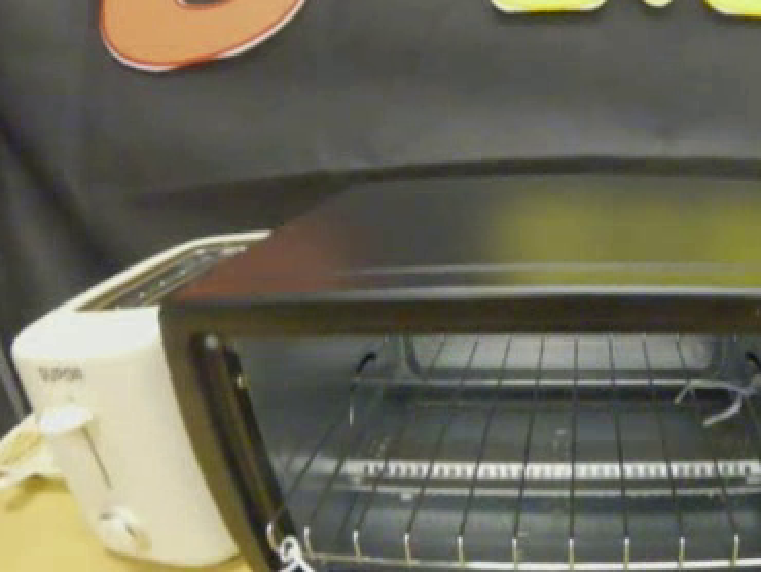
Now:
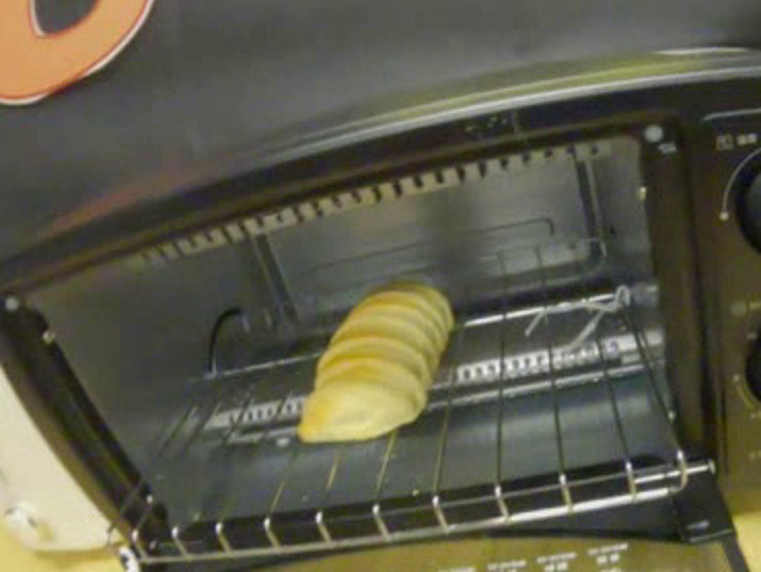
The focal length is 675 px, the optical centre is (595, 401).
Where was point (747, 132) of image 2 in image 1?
out of view
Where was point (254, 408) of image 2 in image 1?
[390, 463]
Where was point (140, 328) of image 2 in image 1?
[302, 374]
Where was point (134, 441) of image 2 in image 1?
[284, 490]
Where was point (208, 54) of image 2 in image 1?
[354, 68]
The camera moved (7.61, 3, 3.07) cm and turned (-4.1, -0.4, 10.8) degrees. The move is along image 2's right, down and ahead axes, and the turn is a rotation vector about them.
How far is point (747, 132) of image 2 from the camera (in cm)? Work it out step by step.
In image 1: out of view, so can't triangulate
Depth by eye ≈ 17.6 cm
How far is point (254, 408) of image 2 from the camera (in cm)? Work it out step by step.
In image 1: (390, 463)
Lens distortion: too large to triangulate
Depth by eye ≈ 32.8 cm
